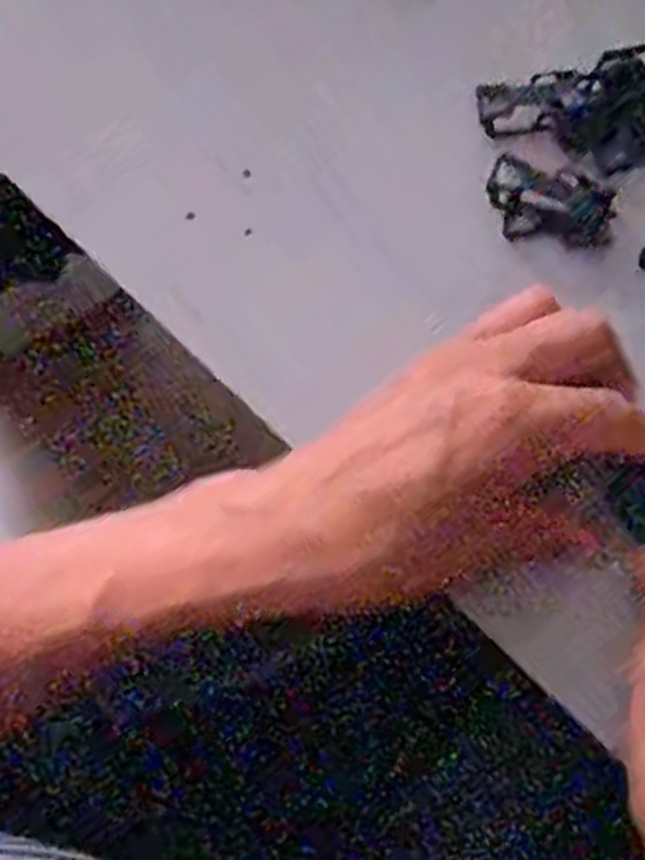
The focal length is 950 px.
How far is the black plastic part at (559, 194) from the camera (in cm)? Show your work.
Endpoints: (485, 185), (615, 218)
Actual size ≈ 4.9 cm
Apparent size = sqrt((615 - 485)^2 + (218 - 185)^2) = 134 px
Depth = focal length * actual size / apparent size = 950 * 4.9 / 134 = 34.7 cm
